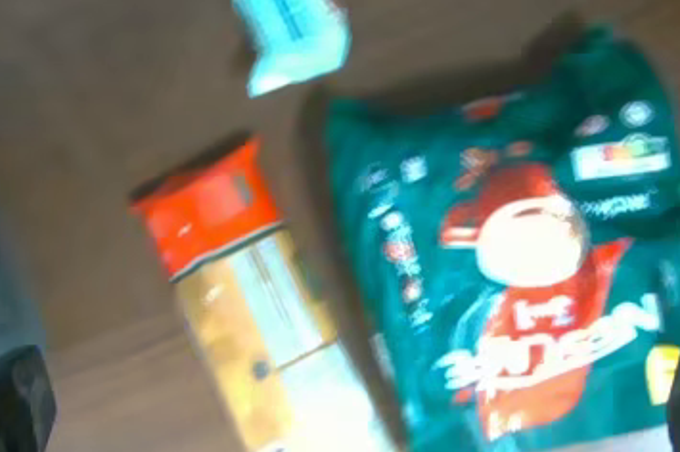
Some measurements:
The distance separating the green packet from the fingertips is 248 millimetres.
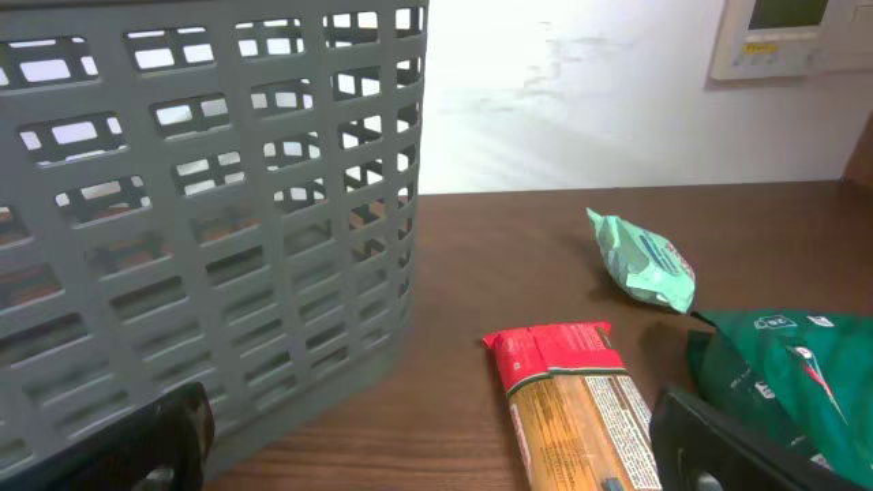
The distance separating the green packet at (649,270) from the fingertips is 322 millimetres.
